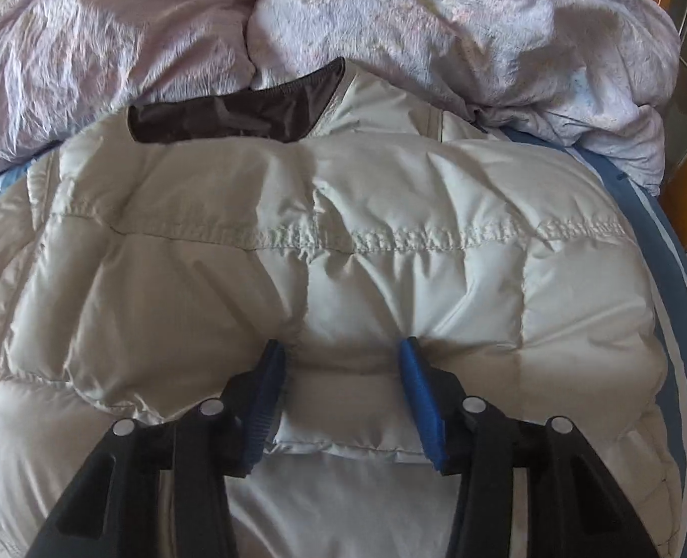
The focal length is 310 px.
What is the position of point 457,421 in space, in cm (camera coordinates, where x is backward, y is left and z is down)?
(-7.2, -3.0, 3.8)

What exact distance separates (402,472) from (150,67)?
1.095 ft

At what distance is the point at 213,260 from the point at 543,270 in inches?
5.41

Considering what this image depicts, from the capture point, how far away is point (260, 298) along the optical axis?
0.378ft

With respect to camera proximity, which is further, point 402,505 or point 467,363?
point 467,363

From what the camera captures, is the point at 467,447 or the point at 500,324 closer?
the point at 467,447

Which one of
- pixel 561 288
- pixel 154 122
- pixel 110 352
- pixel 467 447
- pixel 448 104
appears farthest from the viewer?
pixel 448 104

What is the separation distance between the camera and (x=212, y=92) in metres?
0.218

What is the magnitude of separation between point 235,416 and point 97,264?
91mm

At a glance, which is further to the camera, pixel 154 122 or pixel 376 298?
pixel 154 122

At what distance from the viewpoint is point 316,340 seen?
115mm

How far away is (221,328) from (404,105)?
0.194 meters

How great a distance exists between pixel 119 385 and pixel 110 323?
0.023 meters

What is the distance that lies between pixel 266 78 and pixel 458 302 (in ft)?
0.790

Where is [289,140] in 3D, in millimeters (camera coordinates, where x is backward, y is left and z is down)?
(-203, 39, -99)

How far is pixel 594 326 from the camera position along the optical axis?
10.1 cm

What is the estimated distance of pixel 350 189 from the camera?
5.16 inches

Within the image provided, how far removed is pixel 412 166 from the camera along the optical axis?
0.136 m

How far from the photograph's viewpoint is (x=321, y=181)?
13.5 centimetres

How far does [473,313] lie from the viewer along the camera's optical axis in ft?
0.372

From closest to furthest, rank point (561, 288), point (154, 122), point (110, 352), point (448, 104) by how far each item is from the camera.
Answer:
point (110, 352) < point (561, 288) < point (154, 122) < point (448, 104)

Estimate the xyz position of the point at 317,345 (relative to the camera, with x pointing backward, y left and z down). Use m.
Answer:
(-0.116, 0.010, 0.025)

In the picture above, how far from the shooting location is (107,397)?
84 millimetres
